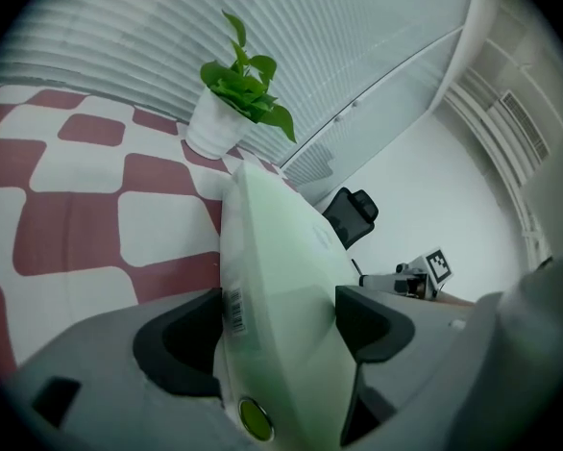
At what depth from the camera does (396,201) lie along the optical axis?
1.366m

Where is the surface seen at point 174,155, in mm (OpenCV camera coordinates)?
(-158, -102, 171)

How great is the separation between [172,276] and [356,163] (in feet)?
5.112

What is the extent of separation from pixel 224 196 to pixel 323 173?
96.5cm

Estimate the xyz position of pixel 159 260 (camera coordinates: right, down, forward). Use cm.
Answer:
(-9.7, 2.9, 9.5)

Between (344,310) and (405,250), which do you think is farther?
(405,250)

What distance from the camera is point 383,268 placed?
60.04 inches

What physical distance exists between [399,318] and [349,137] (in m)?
0.953

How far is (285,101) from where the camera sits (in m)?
0.352

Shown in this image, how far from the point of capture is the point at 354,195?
1.294 m

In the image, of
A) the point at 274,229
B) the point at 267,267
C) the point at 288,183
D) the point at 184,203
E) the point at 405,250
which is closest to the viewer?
the point at 267,267

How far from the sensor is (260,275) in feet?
0.267

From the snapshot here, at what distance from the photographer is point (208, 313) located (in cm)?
6.5

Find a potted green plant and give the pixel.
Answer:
(243, 81)

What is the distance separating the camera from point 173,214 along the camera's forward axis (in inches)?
5.00

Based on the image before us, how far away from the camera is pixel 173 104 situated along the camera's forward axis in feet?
0.651

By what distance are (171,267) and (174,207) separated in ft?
0.221

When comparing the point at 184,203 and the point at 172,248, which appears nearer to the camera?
the point at 172,248
